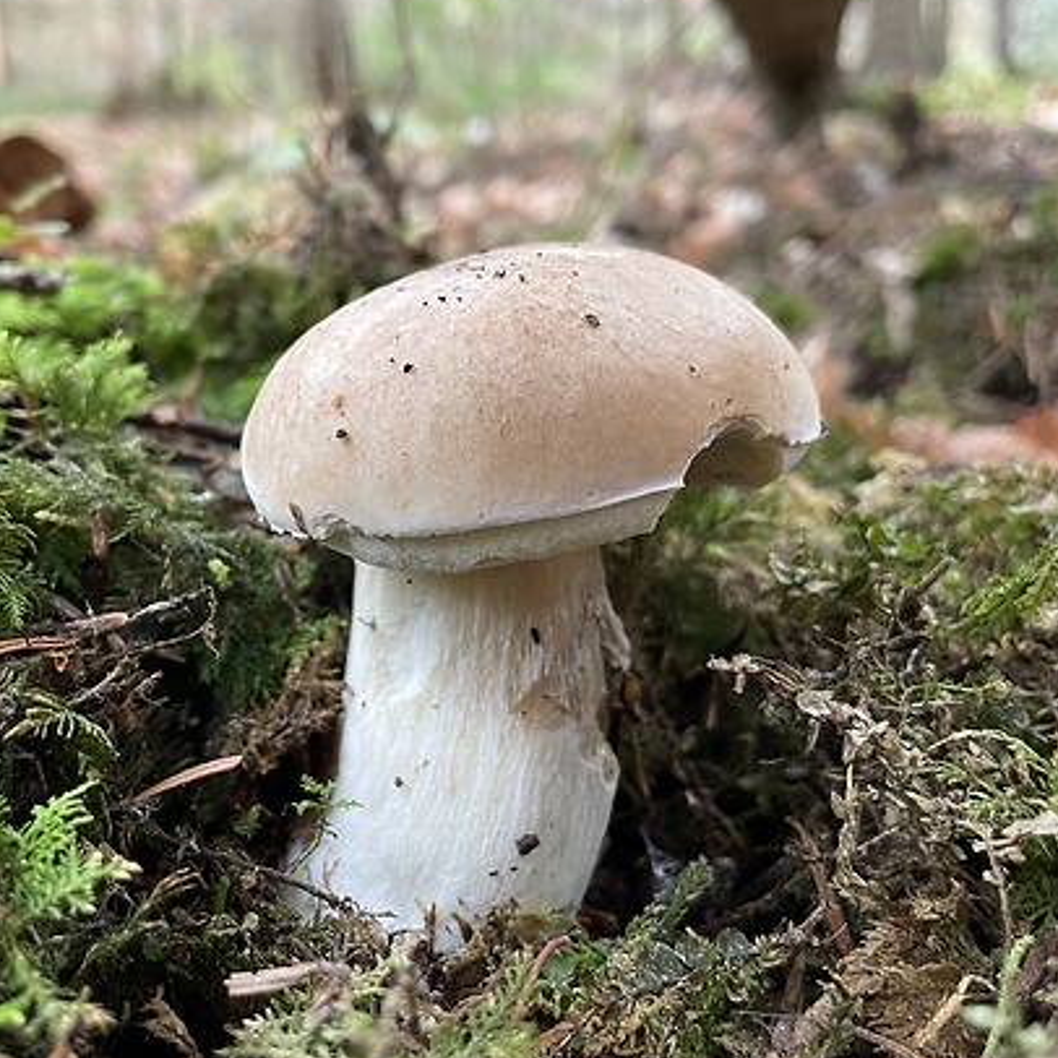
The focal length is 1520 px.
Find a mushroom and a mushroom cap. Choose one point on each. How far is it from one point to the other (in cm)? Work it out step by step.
Mushroom: at (499, 543), depth ≈ 17.6 cm
Mushroom cap: at (519, 407), depth ≈ 17.0 cm
Difference across the image ≈ 1.5 cm
Depth difference = 17.6 − 17.0 = 0.6 cm
Straight-line distance = √(difference across the image² + depth difference²) = √(1.5² + 0.6²) = 1.6 cm
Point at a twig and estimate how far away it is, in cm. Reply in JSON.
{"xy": [45, 642], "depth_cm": 18.1}
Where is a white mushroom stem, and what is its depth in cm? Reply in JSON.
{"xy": [470, 741], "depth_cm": 20.1}
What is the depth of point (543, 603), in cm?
20.1
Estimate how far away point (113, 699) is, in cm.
19.0
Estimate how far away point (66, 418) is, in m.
0.224
